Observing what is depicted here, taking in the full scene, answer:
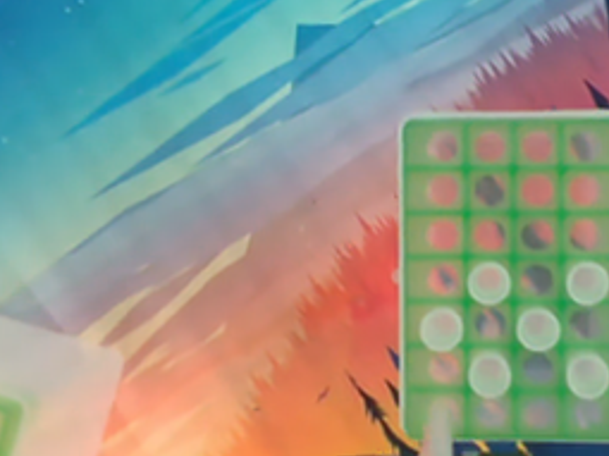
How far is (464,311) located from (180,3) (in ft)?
0.81

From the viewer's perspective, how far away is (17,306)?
580 mm

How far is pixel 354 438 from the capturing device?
55.5 cm

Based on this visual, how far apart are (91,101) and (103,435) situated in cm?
17.1

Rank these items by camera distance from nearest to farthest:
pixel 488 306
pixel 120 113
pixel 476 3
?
pixel 488 306, pixel 476 3, pixel 120 113

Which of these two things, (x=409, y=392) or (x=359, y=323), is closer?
(x=409, y=392)

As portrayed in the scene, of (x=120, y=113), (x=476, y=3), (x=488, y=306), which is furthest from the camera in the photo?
(x=120, y=113)

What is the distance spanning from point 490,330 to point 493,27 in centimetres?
19.4

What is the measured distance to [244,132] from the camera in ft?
1.82

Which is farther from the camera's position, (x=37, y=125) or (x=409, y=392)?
(x=37, y=125)

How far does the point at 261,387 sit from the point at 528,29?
227 mm

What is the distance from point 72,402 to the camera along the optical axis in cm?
51.3

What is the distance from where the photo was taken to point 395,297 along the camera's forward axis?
547mm

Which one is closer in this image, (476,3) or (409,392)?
(409,392)

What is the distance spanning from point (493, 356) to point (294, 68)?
0.21 m

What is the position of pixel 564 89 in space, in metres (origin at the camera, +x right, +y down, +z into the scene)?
(0.129, -0.069, 0.526)

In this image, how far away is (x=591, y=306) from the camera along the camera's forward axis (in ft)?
1.28

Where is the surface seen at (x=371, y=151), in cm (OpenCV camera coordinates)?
(3.4, -3.9, 54.5)

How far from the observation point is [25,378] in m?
0.48

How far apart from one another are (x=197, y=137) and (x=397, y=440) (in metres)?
0.18

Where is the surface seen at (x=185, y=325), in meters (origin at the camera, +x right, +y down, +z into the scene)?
(-0.060, 0.050, 0.566)

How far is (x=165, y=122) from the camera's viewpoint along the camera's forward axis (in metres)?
0.56

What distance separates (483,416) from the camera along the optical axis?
15.79 inches
